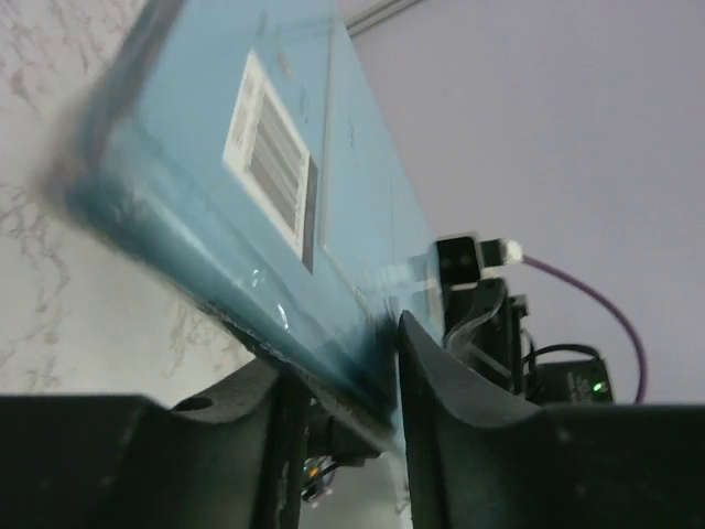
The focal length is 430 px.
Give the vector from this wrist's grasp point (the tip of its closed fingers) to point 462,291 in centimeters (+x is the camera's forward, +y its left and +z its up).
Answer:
(20.0, -8.5, -0.2)

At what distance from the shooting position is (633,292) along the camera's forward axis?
729 mm

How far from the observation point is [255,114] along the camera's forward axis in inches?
3.71

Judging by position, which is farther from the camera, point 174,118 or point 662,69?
point 662,69

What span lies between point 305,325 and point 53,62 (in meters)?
0.556

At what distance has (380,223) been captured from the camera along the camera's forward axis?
170 millimetres

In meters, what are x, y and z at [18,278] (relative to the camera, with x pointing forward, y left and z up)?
(0.402, 0.322, -0.012)

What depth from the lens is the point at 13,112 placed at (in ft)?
1.405

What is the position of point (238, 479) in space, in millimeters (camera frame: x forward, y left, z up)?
(59, 17, -30)

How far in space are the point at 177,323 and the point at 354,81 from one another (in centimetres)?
45.1

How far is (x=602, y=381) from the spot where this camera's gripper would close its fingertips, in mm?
272

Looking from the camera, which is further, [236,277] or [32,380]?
[32,380]

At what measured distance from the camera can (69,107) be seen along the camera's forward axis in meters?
0.479

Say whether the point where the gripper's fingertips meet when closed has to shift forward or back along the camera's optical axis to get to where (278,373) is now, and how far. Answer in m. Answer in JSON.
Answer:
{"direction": "back", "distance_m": 0.056}

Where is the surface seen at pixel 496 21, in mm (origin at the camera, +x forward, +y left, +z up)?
(805, -258, 461)

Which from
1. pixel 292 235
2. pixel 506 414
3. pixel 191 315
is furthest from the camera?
pixel 191 315

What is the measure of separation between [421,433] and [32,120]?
1.753 feet

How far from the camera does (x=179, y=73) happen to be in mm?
73

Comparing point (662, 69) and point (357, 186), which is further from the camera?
point (662, 69)

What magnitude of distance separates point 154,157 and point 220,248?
0.017m

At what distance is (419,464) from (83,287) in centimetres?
47.3

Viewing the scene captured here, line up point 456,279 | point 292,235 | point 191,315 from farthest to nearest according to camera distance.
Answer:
1. point 191,315
2. point 456,279
3. point 292,235

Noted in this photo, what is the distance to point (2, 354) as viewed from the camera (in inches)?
14.97

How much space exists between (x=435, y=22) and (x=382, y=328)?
0.891 m

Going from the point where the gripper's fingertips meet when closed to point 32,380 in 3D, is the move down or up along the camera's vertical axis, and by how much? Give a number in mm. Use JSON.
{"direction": "down", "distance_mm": 88}

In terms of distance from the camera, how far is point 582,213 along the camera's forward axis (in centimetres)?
75.8

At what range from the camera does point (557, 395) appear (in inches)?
13.15
